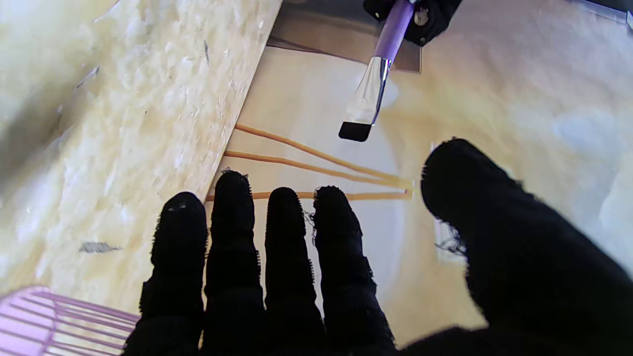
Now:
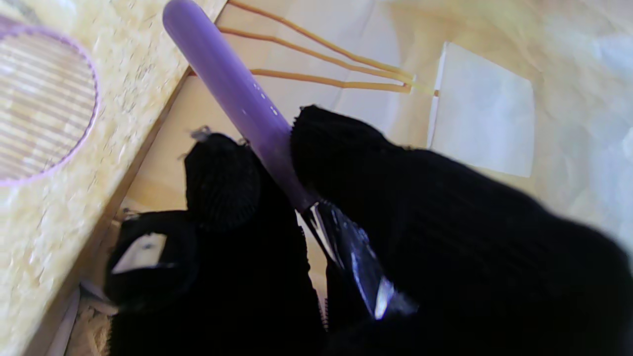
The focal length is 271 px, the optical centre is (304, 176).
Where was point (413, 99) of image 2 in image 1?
[415, 205]
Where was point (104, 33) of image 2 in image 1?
[152, 222]
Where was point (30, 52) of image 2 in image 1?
[102, 278]
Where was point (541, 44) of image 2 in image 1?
[511, 133]
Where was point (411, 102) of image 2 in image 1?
[414, 206]
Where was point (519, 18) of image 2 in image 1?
[488, 111]
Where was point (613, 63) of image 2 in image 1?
[573, 141]
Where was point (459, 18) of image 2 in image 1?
[438, 119]
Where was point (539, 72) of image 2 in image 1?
[515, 159]
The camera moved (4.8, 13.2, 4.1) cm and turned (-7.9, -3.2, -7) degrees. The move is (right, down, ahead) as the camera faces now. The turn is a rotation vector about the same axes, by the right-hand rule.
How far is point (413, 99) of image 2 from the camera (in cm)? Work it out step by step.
Same point in image 1: (415, 205)
Lens distortion: small
Corrected for the turn = (415, 205) rotated by (7.9, 3.2, 7) degrees = (430, 182)
Disparity in y = 182 − 99 = 83 px
Pixels from centre = 182 − 176 = 6 px
Depth = (focal length × move down − pixels from centre × move ahead) / disparity = (271 × 13.2 − 6 × 4.1) / 83 = (3577.2 − 24.6) / 83 = 3552.6 / 83 = 42.8 cm
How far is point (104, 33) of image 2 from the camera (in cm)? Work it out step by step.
Same point in image 1: (152, 222)
Lens distortion: small
Corrected for the turn = (152, 222) rotated by (7.9, 3.2, 7) degrees = (171, 166)
Disparity in y = 166 − 33 = 133 px
Pixels from centre = 166 − 176 = -10 px
Depth = (focal length × move down − pixels from centre × move ahead) / disparity = (271 × 13.2 − (-10) × 4.1) / 133 = (3577.2 − (-41)) / 133 = 3618.2 / 133 = 27.2 cm
